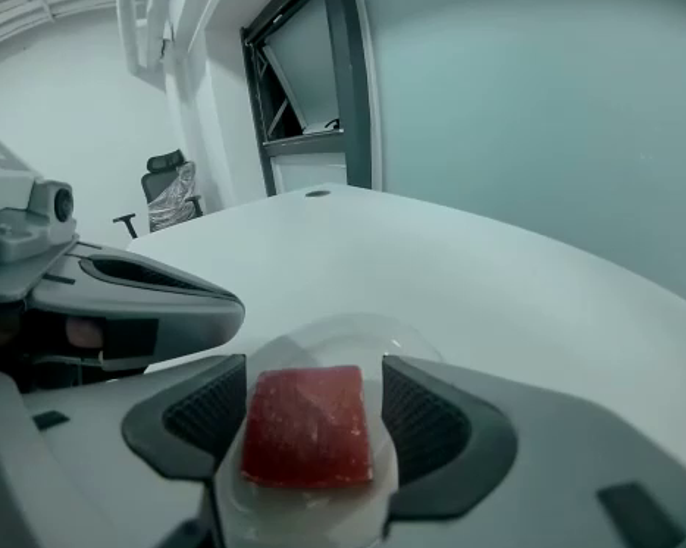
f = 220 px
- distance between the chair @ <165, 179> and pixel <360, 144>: 1724 millimeters.
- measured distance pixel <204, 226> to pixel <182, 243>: 81 millimeters.
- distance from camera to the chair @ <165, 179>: 1435 millimeters.
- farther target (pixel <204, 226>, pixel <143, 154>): Pixel <143, 154>.
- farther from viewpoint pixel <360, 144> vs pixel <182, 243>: Pixel <360, 144>.
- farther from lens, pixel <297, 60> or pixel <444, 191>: Pixel <297, 60>.
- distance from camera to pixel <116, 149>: 1263 millimeters.
